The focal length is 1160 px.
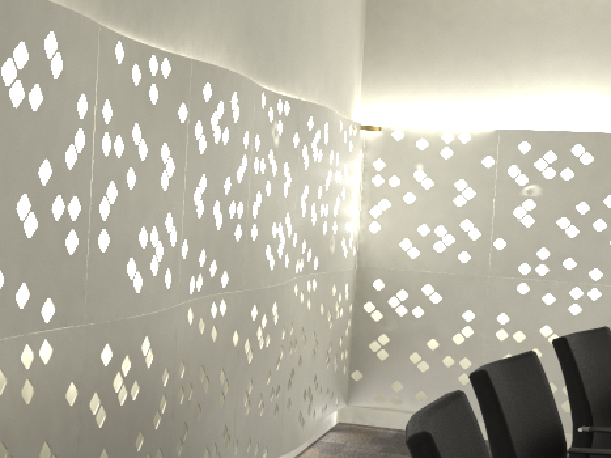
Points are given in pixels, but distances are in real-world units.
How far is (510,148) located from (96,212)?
3028 mm

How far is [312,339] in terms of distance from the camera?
464 centimetres

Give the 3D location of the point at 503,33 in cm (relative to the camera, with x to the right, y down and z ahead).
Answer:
(88, -88, 535)

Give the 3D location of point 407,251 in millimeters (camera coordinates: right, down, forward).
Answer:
(457, 105, 5307)

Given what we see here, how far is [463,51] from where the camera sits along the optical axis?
5.40 m

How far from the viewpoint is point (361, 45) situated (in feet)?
17.9

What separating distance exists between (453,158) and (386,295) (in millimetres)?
680

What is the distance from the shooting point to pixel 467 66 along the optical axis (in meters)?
5.39

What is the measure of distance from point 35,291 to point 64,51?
482 millimetres

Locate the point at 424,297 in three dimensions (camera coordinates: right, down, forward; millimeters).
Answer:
(532, 311, 5296)

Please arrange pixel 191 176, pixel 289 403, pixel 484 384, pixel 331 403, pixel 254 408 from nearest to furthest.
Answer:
1. pixel 484 384
2. pixel 191 176
3. pixel 254 408
4. pixel 289 403
5. pixel 331 403

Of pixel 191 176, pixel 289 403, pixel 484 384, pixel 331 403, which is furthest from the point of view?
pixel 331 403

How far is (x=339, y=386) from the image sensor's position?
207 inches

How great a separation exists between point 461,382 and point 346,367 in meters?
0.52

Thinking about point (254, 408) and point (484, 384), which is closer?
point (484, 384)

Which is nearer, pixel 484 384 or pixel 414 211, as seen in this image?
pixel 484 384

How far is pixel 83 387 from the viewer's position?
2.51m

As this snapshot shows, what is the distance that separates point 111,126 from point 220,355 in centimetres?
111

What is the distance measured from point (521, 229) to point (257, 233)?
1835 millimetres

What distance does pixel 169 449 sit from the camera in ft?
10.1

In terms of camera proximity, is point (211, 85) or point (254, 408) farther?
point (254, 408)

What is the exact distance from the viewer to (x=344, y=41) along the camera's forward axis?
5.10 m

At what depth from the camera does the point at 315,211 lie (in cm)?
456
